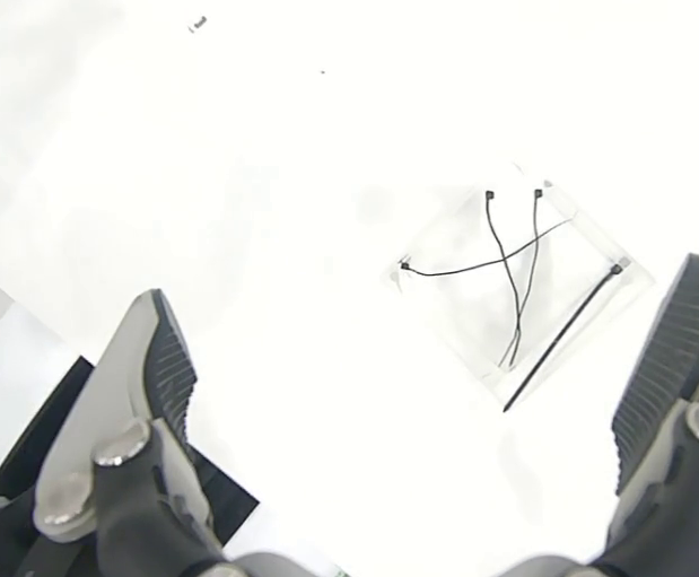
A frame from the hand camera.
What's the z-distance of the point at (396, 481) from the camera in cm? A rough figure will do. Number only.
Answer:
31
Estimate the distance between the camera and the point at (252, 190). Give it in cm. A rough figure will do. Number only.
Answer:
30
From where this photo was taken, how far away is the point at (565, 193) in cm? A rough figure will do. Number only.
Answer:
25
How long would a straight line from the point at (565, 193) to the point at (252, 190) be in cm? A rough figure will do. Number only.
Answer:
18
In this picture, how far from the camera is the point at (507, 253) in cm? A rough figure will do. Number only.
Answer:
27
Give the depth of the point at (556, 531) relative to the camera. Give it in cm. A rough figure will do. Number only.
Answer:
28
